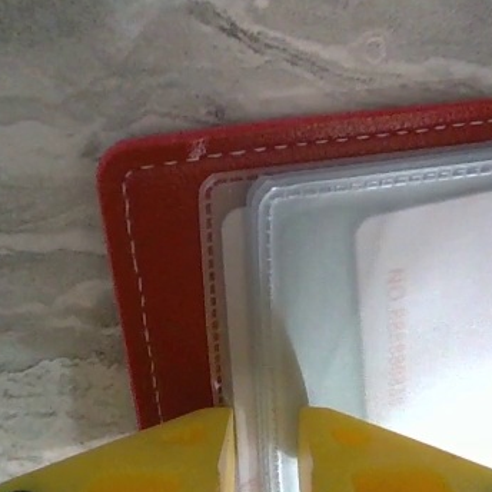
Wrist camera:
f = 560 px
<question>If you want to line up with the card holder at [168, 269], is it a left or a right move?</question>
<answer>In the photo, the card holder at [168, 269] is found to the left of the gripper.</answer>
